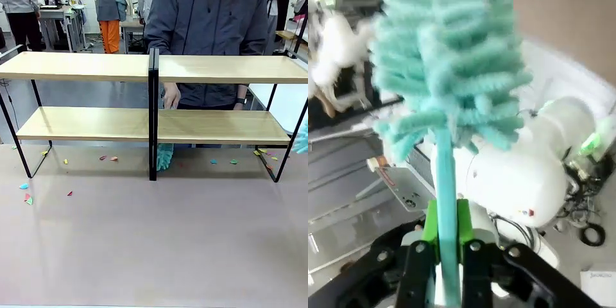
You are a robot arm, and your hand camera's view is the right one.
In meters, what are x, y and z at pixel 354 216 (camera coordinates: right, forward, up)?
(-1.377, 2.685, -0.819)

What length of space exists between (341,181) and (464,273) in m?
3.435

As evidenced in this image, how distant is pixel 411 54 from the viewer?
3.87 inches

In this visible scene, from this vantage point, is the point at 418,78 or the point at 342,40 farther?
the point at 342,40

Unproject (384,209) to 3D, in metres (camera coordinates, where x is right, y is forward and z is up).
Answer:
(-1.034, 2.933, -0.759)

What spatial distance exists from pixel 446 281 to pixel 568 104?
0.526 metres

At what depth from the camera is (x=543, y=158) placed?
33.5 cm

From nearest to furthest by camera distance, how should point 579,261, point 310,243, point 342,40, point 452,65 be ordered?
point 452,65, point 342,40, point 579,261, point 310,243

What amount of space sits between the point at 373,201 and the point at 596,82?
3037 millimetres

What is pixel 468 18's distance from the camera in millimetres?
93

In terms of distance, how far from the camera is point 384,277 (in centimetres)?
8.8

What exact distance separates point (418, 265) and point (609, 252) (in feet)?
5.507

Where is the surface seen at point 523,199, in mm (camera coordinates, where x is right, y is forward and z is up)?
(91, 328, -67)

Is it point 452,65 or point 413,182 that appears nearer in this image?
point 452,65

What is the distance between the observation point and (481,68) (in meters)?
0.100

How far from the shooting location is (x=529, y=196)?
1.062ft

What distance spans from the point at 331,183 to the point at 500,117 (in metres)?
3.412

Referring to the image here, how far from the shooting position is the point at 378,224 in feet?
8.989

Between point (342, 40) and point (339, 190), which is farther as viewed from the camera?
point (339, 190)

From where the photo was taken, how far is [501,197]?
343mm

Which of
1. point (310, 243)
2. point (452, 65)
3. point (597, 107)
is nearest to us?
point (452, 65)

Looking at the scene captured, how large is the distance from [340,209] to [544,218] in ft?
9.762

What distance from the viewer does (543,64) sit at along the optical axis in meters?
0.586
